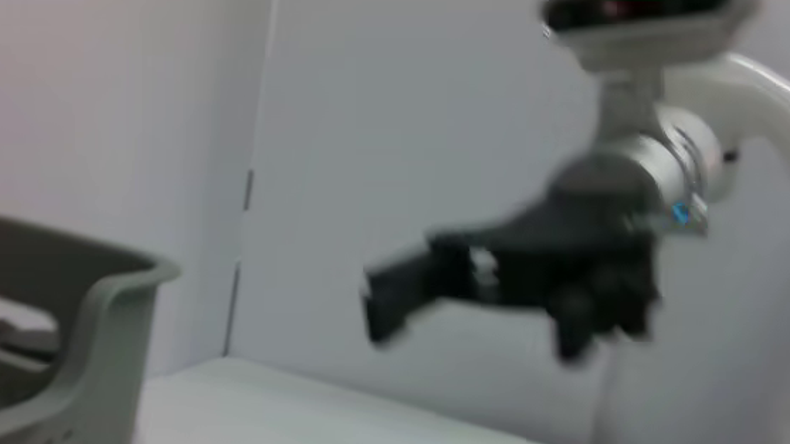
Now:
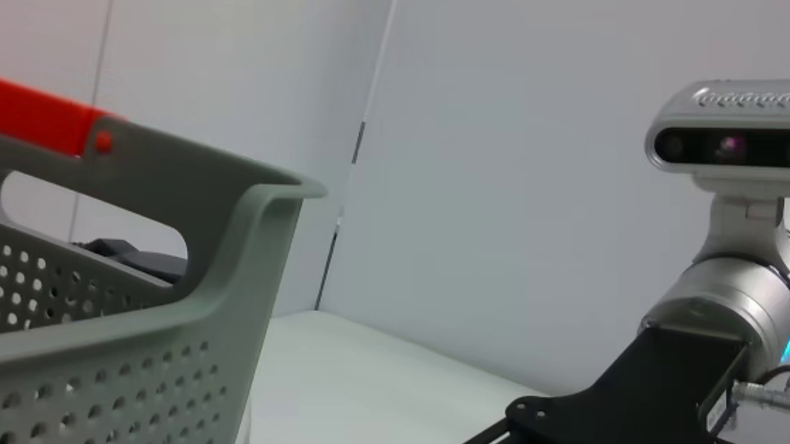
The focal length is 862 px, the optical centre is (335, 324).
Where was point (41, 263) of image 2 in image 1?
out of view
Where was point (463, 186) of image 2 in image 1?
[352, 223]
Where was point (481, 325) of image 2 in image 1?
[384, 354]
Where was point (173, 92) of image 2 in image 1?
[49, 163]
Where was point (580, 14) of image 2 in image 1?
[443, 53]
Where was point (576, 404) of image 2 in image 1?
moved
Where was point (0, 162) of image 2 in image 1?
out of view
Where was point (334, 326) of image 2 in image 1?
[241, 371]
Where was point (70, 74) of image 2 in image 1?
out of view
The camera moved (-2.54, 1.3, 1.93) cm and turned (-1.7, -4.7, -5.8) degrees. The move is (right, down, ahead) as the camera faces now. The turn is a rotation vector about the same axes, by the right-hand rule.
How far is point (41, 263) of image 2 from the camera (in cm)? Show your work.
Match in image 1: out of view, so can't triangulate
Depth by eye ≈ 39.8 cm
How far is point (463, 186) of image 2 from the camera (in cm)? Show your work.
Match in image 1: (352, 223)
Lens distortion: small
Corrected for the turn = (352, 223) rotated by (1.7, 4.7, 5.8) degrees = (435, 202)
Shift in x = 435 - 463 = -28 px
Pixels from centre = 435 - 335 = 100 px
Depth = (focal length * move right - pixels from centre * move ahead) / shift = (862 * (-2.54) - 100 * 1.93) / (-28) = (-2189.48 - 193) / (-28) = -2382.48 / (-28) = 85.1 cm
